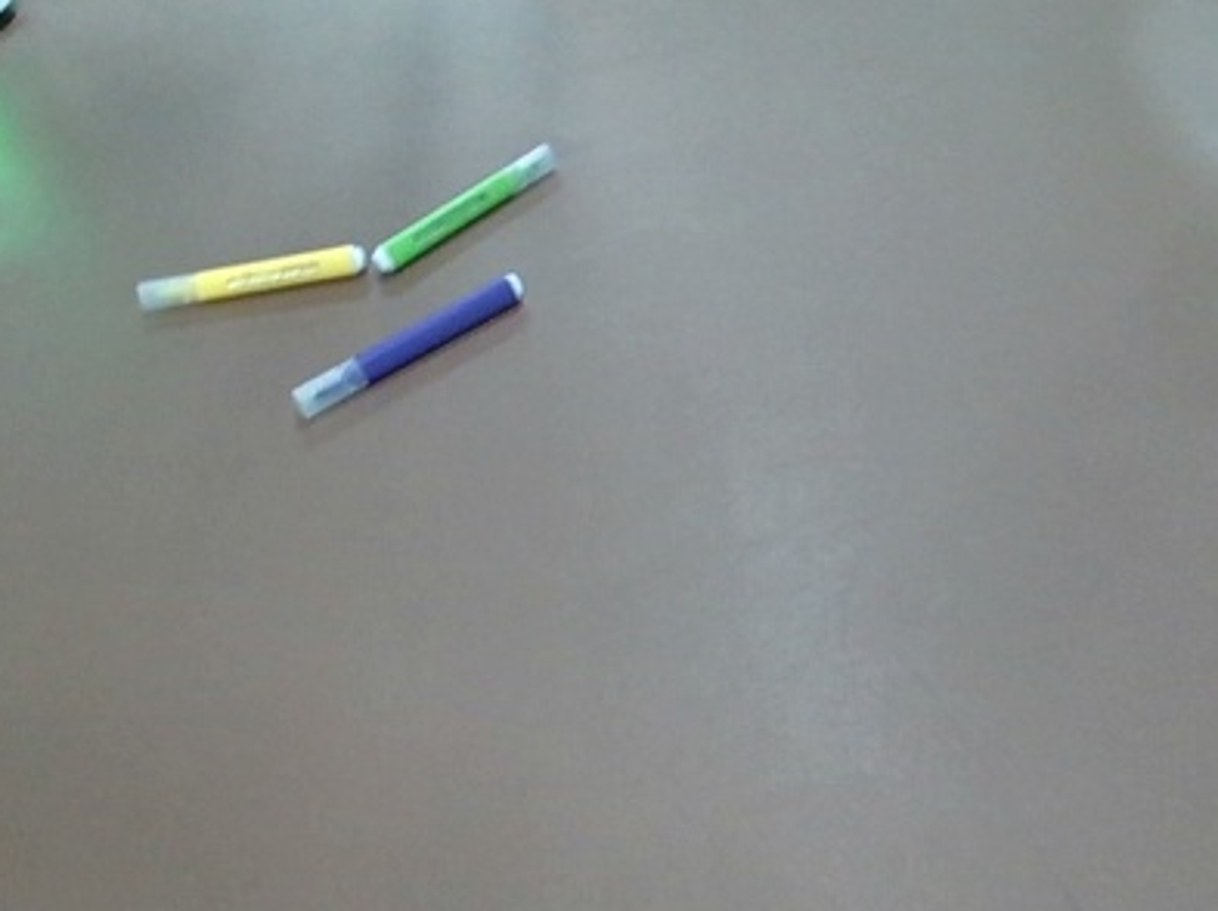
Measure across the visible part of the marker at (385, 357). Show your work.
True size ≈ 13.0 cm
Opposite edges: (299, 406), (521, 282)
Apparent size = √((521 - 299)² + (406 - 282)²) = 254 px
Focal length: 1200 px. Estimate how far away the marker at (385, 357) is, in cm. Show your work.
Distance from the camera = focal length · true size / apparent size = 1200 · 13.0 / 254 = 61.4 cm
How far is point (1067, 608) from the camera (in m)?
0.44
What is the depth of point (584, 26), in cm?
84.7
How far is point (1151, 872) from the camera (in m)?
0.37
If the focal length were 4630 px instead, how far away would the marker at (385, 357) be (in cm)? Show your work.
Distance from the camera = focal length · true size / apparent size = 4630 · 13.0 / 254 = 237.0 cm
